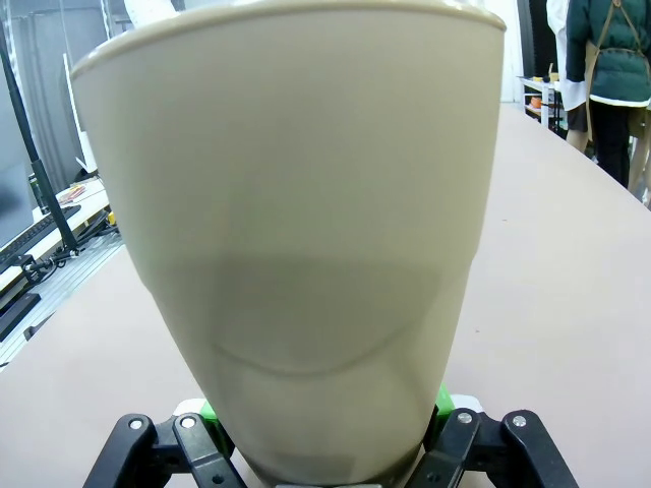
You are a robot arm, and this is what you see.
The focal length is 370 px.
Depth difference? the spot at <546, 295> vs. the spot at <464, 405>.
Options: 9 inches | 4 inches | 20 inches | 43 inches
4 inches
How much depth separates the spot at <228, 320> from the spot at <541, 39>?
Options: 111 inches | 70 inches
111 inches
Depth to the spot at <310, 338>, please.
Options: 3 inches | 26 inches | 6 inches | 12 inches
3 inches
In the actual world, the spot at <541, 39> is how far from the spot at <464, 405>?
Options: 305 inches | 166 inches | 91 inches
166 inches
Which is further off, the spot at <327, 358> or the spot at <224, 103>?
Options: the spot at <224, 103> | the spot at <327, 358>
the spot at <327, 358>
